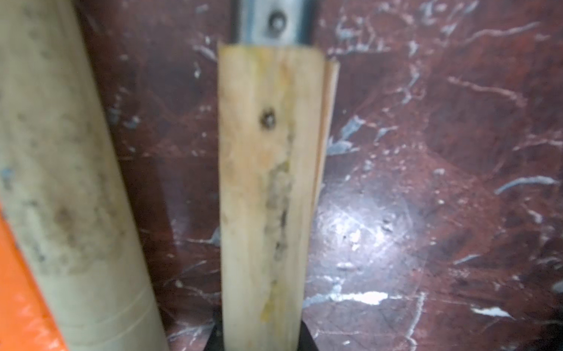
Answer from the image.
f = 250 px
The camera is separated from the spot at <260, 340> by 6.4 centimeters.
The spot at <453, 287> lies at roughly 9.4 centimeters from the camera.
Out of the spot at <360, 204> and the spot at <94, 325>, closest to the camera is the spot at <94, 325>.
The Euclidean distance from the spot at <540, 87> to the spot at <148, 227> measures 11.1 centimeters.
